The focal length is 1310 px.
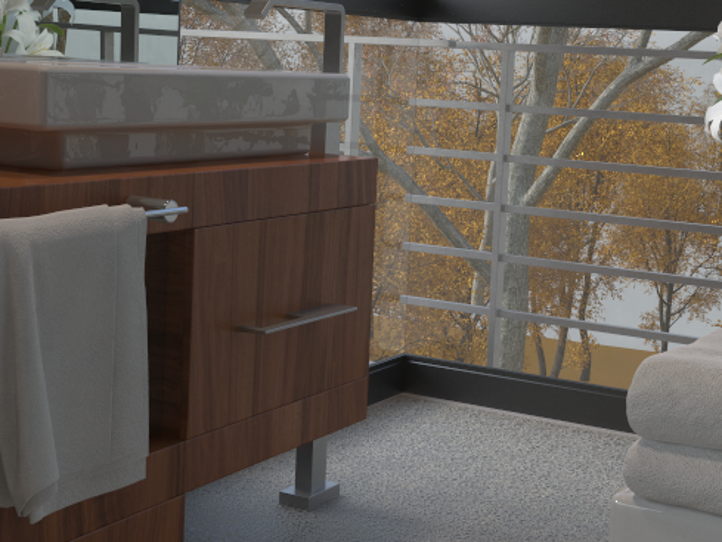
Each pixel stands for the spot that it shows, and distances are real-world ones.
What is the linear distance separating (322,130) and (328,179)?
33 cm

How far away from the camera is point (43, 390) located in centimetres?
159

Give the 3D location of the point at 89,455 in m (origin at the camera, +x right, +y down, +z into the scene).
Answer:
(-0.34, 0.23, 1.70)

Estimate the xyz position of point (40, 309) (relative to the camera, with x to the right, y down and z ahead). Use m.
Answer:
(-0.38, 0.04, 1.60)

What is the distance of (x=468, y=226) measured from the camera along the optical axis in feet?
174

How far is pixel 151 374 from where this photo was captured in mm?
1996

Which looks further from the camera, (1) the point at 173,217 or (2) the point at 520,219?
(2) the point at 520,219

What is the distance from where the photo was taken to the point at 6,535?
173cm

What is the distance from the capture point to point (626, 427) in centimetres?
322

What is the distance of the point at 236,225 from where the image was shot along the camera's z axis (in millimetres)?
2045

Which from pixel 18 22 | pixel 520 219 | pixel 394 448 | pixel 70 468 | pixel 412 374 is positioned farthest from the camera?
pixel 520 219

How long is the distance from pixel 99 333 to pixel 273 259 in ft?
1.63

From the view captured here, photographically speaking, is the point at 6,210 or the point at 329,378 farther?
the point at 329,378

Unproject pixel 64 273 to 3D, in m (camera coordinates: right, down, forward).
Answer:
(-0.35, 0.00, 1.62)

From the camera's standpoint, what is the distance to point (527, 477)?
2.86 m

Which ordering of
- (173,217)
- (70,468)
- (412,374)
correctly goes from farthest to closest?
(412,374), (173,217), (70,468)

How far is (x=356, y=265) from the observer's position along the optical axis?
7.72 ft

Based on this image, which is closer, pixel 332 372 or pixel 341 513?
pixel 332 372

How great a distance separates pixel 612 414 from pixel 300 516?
981 millimetres

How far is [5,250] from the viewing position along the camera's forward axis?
1542 millimetres

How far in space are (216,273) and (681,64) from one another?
348 centimetres

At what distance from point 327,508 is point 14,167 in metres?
1.05

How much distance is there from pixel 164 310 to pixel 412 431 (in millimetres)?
1297
